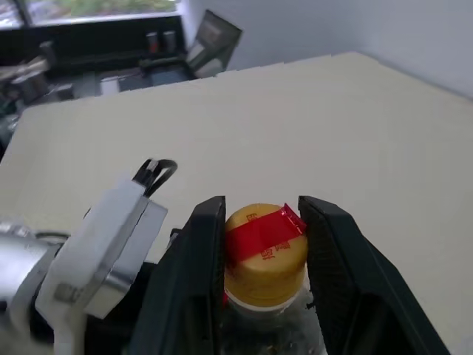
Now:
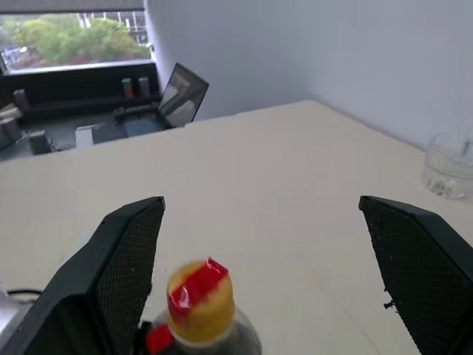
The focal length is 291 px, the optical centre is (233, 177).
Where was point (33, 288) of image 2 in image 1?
[61, 231]
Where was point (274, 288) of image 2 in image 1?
hidden
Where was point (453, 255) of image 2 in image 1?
on the gripper
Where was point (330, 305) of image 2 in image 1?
hidden
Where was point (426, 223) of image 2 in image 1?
on the gripper
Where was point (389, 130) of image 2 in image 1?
[449, 84]
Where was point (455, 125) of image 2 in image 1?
out of view
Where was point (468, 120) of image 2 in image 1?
out of view
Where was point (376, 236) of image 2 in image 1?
on the gripper
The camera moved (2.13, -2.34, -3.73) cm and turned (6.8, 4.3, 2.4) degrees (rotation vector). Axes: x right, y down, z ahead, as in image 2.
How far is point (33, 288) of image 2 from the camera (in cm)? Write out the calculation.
Same point in image 1: (61, 231)
Lens distortion: small
With the camera's turn undone = (61, 231) rotated by (-6.8, -4.3, -2.4) degrees = (27, 280)
Disparity in y = 280 - 288 = -8 px, too small to triangulate
Depth by eye ≈ 32.0 cm
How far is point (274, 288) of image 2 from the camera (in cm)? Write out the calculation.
Same point in image 1: hidden, so can't triangulate
Depth by eye ≈ 32.3 cm
